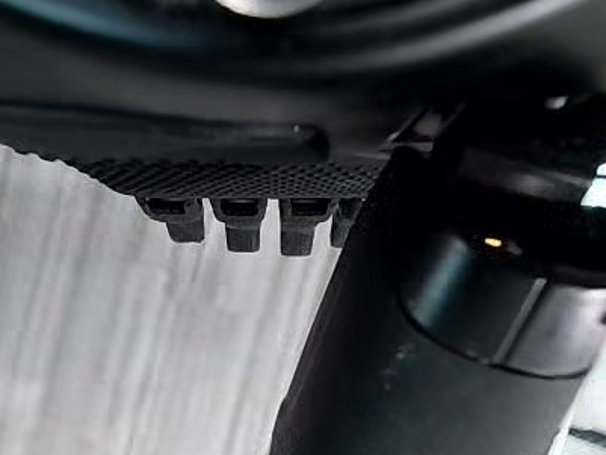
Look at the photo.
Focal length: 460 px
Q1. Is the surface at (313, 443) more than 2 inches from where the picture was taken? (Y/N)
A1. Y

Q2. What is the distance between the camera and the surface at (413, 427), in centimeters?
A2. 6.2 centimeters

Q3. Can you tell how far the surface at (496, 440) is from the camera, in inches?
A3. 2.4 inches

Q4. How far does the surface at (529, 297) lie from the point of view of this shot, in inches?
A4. 2.2 inches

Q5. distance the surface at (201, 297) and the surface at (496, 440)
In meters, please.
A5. 0.840 meters

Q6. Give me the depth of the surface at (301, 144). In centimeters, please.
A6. 6.3 centimeters

